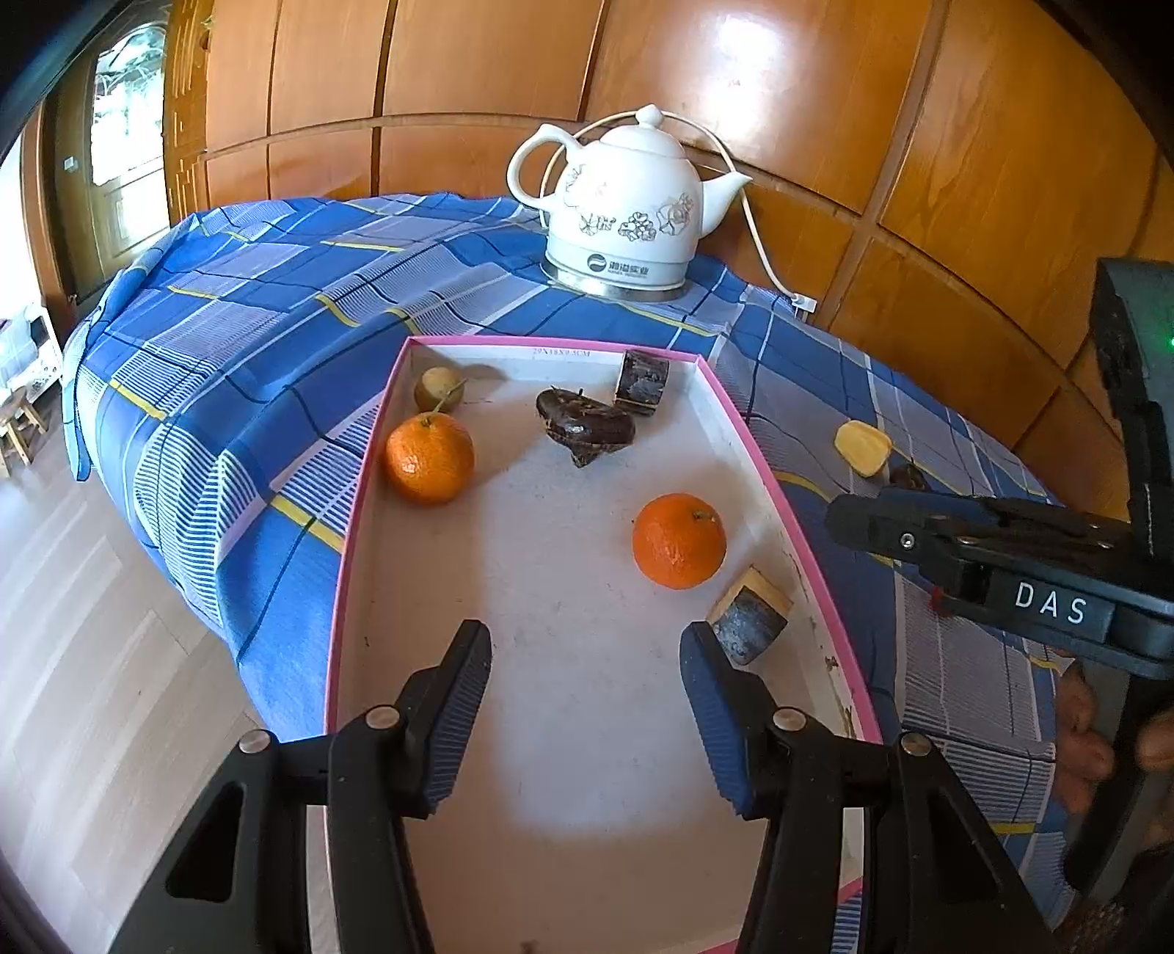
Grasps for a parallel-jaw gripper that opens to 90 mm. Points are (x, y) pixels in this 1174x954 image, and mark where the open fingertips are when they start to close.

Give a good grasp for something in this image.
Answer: [[514, 410], [653, 455]]

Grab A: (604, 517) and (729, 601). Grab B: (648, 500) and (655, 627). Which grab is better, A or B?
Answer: B

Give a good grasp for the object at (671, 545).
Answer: [[580, 545], [746, 561]]

